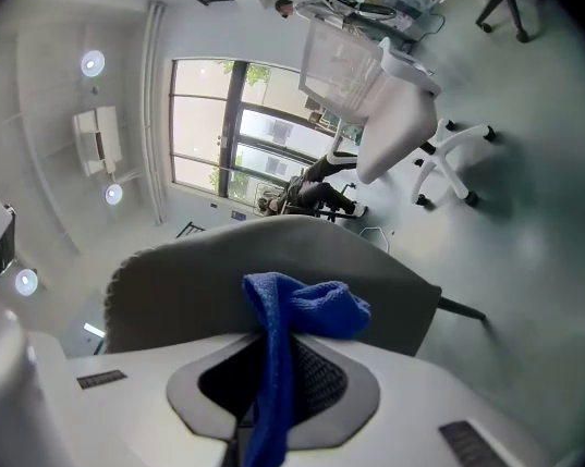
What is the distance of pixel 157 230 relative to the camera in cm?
431.2

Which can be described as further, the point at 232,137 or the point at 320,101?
the point at 232,137

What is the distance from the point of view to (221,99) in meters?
3.23

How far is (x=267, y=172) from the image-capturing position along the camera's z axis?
14.357 ft

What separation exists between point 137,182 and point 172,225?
1.94 m

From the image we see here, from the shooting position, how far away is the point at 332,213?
1798 mm

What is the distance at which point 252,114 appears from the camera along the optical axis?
11.496 feet

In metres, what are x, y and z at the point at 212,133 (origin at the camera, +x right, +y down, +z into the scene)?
(-2.044, -2.695, 3.738)

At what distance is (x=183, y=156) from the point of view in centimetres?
409.5

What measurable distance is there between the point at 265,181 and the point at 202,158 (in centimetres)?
199.4

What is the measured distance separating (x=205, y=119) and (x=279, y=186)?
8.866 ft

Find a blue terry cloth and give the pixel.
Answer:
(305, 298)

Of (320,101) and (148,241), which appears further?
(148,241)

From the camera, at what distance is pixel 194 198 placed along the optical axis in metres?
4.67

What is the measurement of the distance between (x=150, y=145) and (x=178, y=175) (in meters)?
1.28

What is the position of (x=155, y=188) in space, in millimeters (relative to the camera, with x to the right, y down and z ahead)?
(-4380, -1541, 4247)

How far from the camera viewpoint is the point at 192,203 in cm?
476.9
